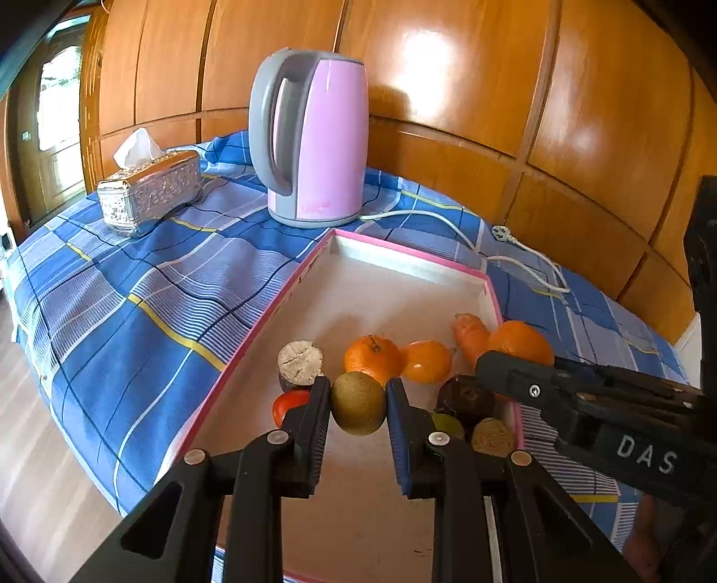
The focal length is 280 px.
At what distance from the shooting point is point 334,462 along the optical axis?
0.146m

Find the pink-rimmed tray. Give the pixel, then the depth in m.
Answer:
(405, 250), 0.295 m

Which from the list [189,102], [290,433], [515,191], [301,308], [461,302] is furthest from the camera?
[189,102]

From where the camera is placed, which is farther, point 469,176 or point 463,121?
point 469,176

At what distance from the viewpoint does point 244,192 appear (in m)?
0.435

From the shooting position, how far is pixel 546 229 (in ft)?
1.446

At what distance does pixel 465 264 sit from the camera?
336 mm

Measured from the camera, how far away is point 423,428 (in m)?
0.084

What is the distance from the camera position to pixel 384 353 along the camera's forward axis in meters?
0.173

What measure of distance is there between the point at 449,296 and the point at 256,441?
10.09 inches

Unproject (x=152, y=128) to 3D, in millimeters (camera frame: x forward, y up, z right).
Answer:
(543, 582, -646)

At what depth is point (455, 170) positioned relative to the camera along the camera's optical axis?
1.460 ft

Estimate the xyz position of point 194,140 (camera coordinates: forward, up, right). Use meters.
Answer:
(0.548, 0.469, -0.441)

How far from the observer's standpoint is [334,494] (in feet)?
0.429

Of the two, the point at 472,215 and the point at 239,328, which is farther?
the point at 472,215

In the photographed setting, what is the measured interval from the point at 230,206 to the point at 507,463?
46.3cm

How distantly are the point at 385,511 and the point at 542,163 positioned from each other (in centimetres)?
56.7

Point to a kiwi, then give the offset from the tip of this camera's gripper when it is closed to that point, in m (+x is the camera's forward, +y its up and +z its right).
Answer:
(358,402), offset (-0.023, -0.002, 0.001)

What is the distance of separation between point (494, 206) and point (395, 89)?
0.294 m
